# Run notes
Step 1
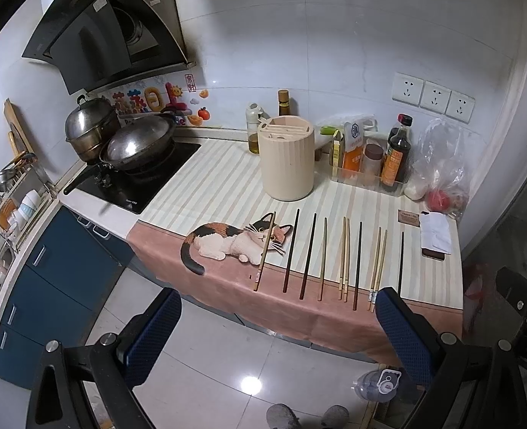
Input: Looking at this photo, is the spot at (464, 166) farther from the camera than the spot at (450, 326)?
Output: Yes
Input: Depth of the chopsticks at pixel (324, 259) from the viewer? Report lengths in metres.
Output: 0.541 meters
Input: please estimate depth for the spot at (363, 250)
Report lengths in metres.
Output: 0.545 meters
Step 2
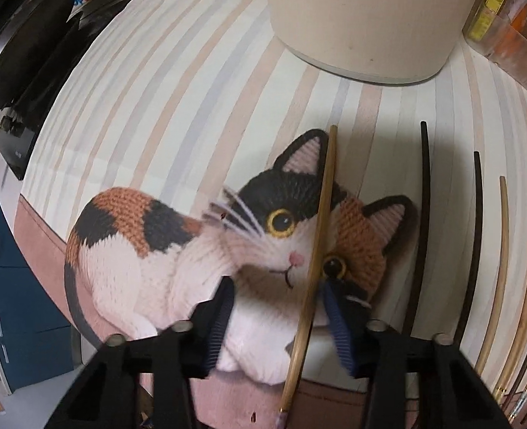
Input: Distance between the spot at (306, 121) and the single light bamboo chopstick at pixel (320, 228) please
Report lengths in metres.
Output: 0.070 meters
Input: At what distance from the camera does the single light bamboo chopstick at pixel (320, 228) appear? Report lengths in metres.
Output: 0.130 meters
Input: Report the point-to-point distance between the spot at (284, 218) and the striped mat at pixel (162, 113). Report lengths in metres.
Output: 0.133 meters
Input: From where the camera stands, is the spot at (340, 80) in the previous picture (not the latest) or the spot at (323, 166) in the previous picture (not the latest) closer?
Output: The spot at (340, 80) in the previous picture (not the latest)
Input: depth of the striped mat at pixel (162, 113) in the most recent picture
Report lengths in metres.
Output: 0.167 meters
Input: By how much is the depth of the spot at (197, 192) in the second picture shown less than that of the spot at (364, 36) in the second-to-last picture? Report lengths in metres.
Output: 0.315 meters
